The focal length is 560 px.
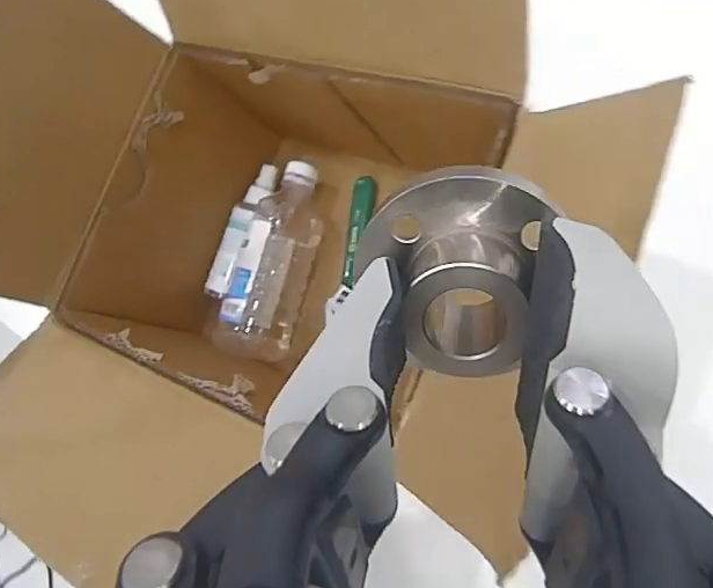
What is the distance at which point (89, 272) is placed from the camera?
0.473m

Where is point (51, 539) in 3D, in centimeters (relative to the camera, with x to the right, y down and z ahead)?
(-17.2, 13.9, 34.7)

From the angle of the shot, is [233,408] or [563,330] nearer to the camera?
[563,330]

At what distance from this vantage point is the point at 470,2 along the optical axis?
11.52 inches

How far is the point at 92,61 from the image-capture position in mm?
427

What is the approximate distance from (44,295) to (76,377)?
0.270 ft

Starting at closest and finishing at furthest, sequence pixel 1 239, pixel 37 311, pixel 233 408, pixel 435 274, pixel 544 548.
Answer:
pixel 544 548, pixel 435 274, pixel 233 408, pixel 1 239, pixel 37 311

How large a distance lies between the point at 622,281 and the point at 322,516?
0.063 meters

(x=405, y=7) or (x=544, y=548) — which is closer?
(x=544, y=548)

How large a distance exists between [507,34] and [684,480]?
0.335m

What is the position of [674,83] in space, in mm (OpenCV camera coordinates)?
(128, -87, 206)

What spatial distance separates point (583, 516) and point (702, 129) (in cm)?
45.0

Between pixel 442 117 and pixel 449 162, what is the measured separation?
85 mm

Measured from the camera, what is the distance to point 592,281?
0.096 m

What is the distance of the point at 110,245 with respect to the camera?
0.480 metres

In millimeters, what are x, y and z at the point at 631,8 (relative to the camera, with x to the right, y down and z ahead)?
(242, -261, 457)

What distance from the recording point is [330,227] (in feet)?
1.800

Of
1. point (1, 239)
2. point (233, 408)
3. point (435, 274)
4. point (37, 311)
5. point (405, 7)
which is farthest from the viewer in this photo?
point (37, 311)

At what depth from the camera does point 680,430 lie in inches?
15.01

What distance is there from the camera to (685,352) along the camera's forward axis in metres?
0.388

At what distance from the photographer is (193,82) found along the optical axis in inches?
19.08

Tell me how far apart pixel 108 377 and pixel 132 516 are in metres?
0.099

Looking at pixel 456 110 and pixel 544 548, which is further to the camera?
pixel 456 110
